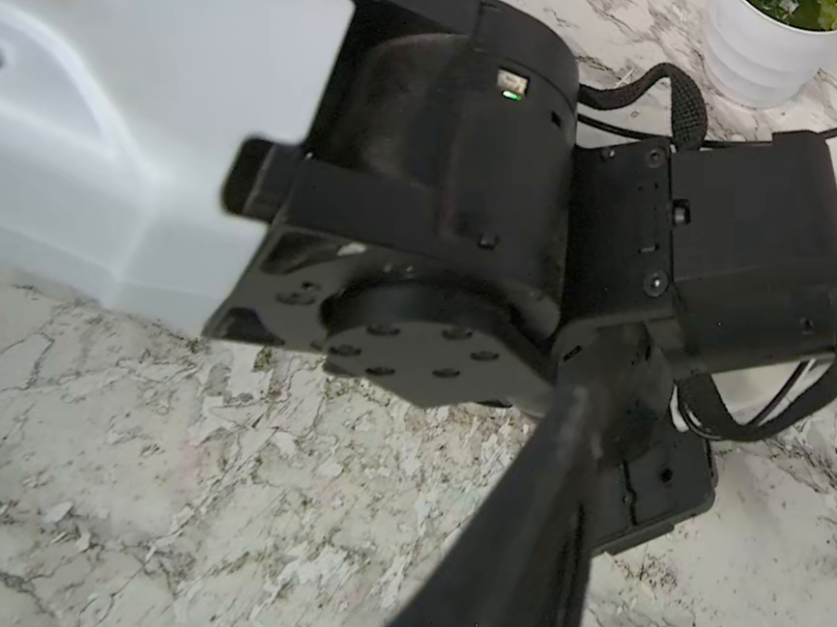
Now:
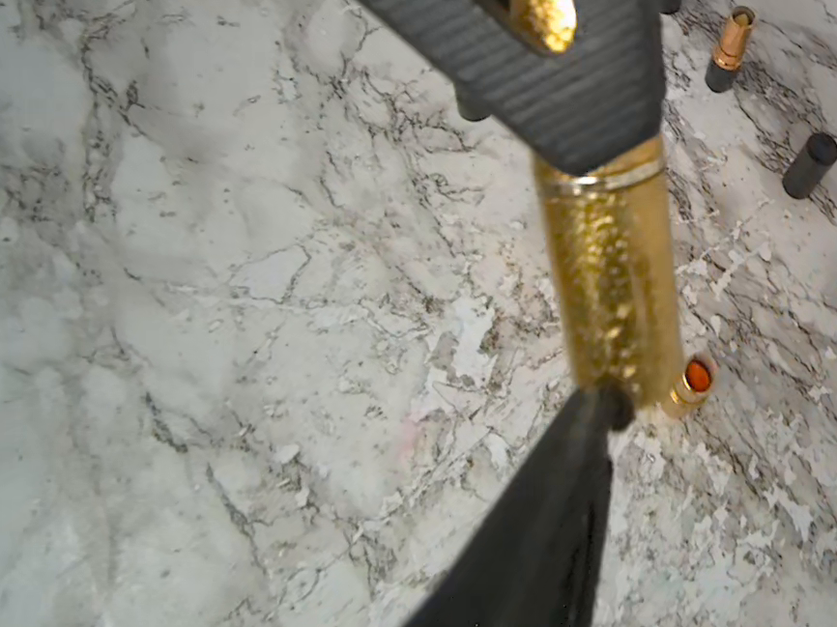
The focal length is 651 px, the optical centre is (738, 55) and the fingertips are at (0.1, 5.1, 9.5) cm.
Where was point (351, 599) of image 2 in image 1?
[152, 606]
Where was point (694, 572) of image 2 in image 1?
[486, 479]
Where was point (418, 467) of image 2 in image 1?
[205, 480]
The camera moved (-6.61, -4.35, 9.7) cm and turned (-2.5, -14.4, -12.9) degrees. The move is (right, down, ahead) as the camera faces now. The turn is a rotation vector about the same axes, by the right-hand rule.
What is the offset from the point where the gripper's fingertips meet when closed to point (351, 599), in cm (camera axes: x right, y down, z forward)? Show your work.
Match in image 1: (152, 606)
Lens distortion: small
Corrected for the turn = (152, 606) rotated by (2.5, 14.4, 12.9) degrees = (330, 372)
Shift in y = 372 − 599 = -227 px
Pixels from centre = 372 − 55 = 317 px
Depth = (focal length × move down − pixels from centre × move ahead) ÷ shift = (651 × (-4.35) − 317 × 9.7) ÷ (-227) = (-2831.85 − 3074.9) ÷ (-227) = -5906.75 ÷ (-227) = 26.0 cm
Right of the camera ≈ -15.6 cm
Down from the camera ≈ 20.3 cm
Offset = (right, down, depth) − fingertips = (-15.6, 20.3, 26.0) − (0.1, 5.1, 9.5) = (-15.7, 15.2, 16.5) cm
Between the fingers? no
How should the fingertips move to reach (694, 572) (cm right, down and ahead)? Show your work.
Match in image 1: (486, 479)
Lens distortion: small
Corrected for the turn = (486, 479) rotated by (2.5, 14.4, 12.9) degrees = (589, 368)
Shift in y = 368 − 572 = -204 px
Pixels from centre = 368 − 55 = 313 px
Depth = (focal length × move down − pixels from centre × move ahead) ÷ shift = (651 × (-4.35) − 313 × 9.7) ÷ (-204) = (-2831.85 − 3036.1) ÷ (-204) = -5867.95 ÷ (-204) = 28.8 cm
Right of the camera ≈ -2.0 cm
Down from the camera ≈ 21.4 cm
Offset = (right, down, depth) − fingertips = (-2.0, 21.4, 28.8) − (0.1, 5.1, 9.5) = (-2.1, 16.3, 19.3) cm
Between the fingers? no
